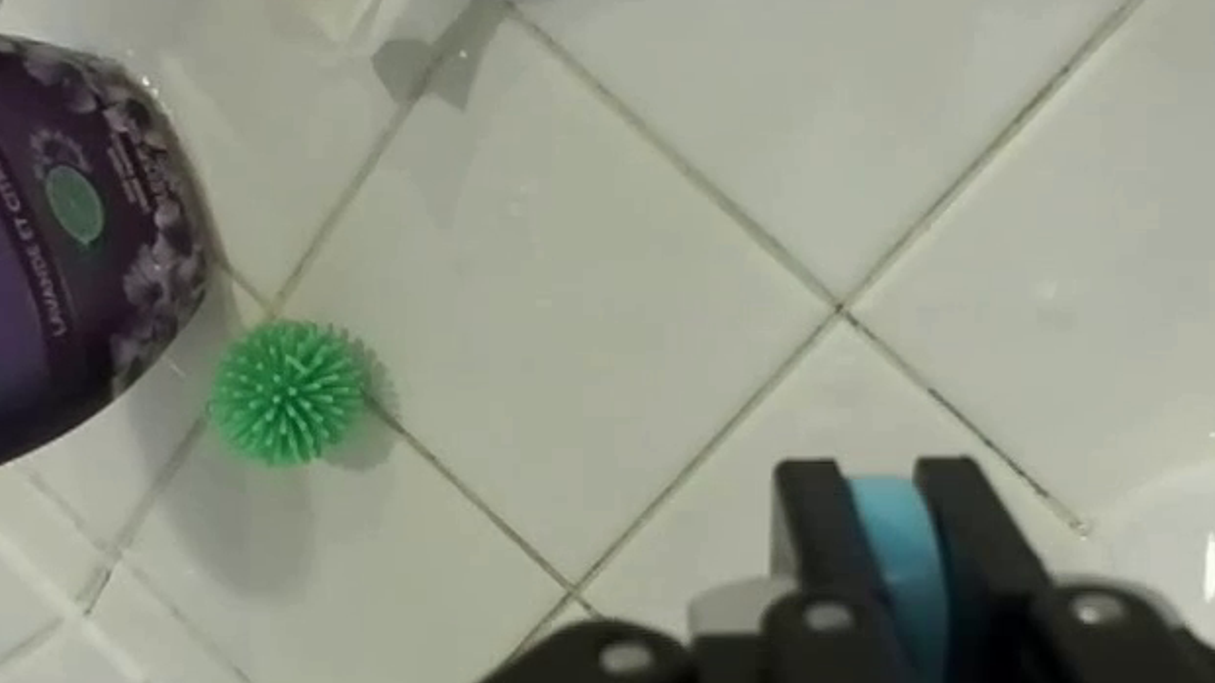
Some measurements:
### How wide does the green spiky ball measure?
0.039 meters

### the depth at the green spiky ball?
0.362 meters

